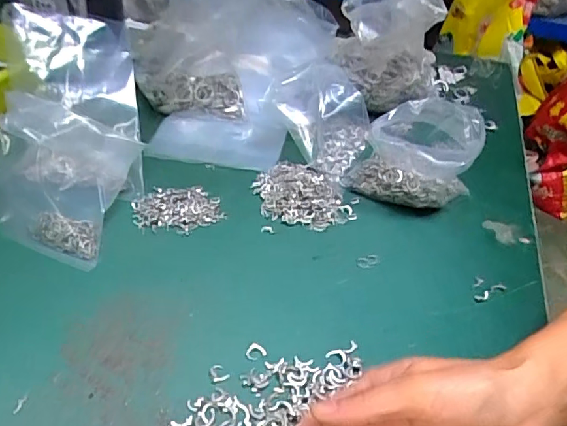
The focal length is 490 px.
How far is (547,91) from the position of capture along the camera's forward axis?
5.689 ft

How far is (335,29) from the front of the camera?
793 mm

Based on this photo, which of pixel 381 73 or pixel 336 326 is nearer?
pixel 336 326

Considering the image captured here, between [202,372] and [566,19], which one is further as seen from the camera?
[566,19]

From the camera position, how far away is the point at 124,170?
48.1 cm

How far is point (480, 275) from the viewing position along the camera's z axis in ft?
1.457

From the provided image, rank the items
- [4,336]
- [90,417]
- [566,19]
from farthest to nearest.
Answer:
1. [566,19]
2. [4,336]
3. [90,417]

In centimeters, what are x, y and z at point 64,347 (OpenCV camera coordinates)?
(-16.3, 10.0, 36.5)

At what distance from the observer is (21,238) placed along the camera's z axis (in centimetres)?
44.0

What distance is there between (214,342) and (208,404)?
5.1cm

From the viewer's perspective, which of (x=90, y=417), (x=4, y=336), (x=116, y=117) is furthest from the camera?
(x=116, y=117)

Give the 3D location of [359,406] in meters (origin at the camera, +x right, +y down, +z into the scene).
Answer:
(0.038, 0.096, 0.241)

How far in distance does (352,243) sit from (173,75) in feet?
1.142

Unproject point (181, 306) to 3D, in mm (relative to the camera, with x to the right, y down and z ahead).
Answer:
(-84, 76, 399)

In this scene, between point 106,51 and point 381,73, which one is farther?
point 381,73

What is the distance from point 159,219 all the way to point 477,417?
1.093ft

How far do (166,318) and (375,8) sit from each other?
15.06 inches

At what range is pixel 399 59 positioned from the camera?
1.923 ft

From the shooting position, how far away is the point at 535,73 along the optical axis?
5.516ft

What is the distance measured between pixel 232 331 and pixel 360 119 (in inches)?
13.57

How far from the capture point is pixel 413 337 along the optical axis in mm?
382

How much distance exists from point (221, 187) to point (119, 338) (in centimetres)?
20.4

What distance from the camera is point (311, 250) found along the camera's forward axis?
0.460 m
